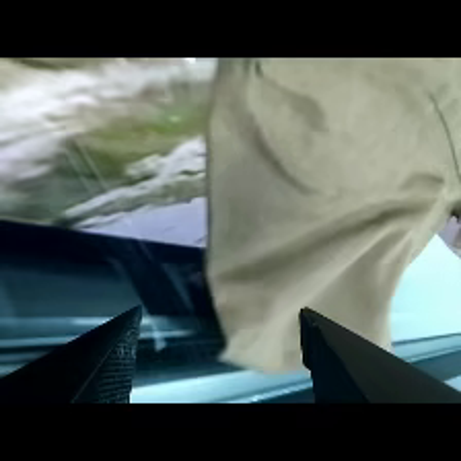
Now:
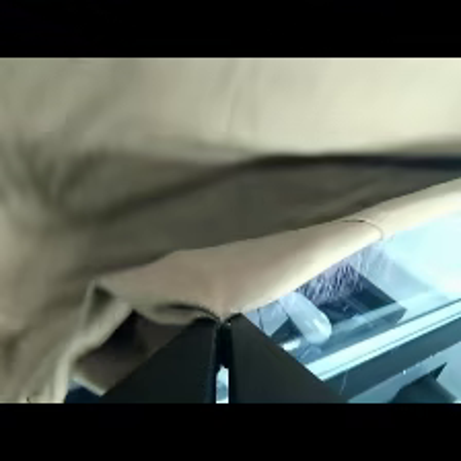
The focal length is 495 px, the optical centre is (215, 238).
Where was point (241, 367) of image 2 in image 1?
on the gripper
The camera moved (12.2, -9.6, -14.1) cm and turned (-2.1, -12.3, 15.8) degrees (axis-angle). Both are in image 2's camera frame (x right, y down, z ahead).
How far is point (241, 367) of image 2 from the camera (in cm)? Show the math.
Same point in image 1: it moves with the camera, so can't triangulate
Estimated depth ≈ 11.5 cm
